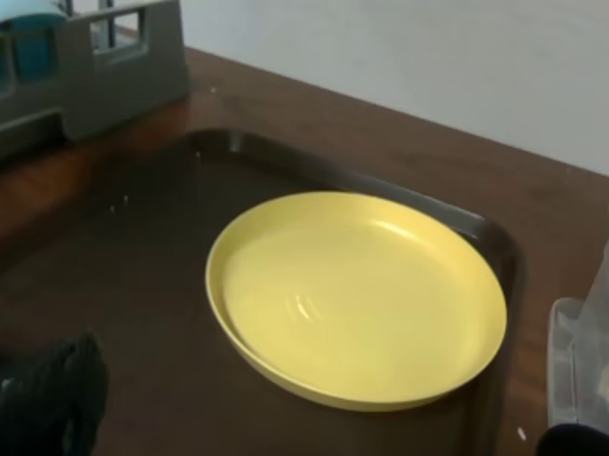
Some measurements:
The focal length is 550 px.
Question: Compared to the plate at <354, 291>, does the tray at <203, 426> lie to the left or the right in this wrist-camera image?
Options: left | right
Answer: left

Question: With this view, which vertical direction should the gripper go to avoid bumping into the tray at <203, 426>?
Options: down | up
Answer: up

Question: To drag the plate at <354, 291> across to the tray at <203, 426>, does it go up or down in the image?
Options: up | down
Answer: down

